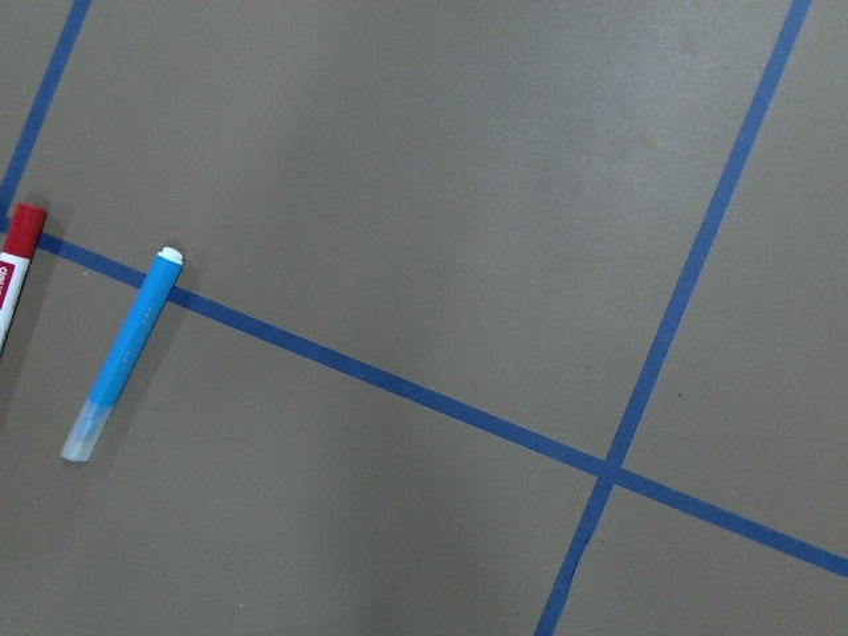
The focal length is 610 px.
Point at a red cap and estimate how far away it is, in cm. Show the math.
Location: (28, 219)
Edges: (17, 254), (33, 205)
Span in pixels = sqrt((33 - 17)**2 + (254 - 205)**2) = 52 px
Real span ~ 3.0 cm
Depth = focal length * real span / span in pixels = 610 * 3.0 / 52 = 35.2 cm
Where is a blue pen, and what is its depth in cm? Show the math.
Location: (166, 268)
Edges: (72, 461), (174, 250)
Span in pixels = sqrt((174 - 72)**2 + (461 - 250)**2) = 234 px
Real span ~ 13.5 cm
Depth = focal length * real span / span in pixels = 610 * 13.5 / 234 = 35.2 cm
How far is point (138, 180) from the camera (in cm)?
36.5
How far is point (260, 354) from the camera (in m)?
0.36
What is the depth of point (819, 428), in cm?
35.0
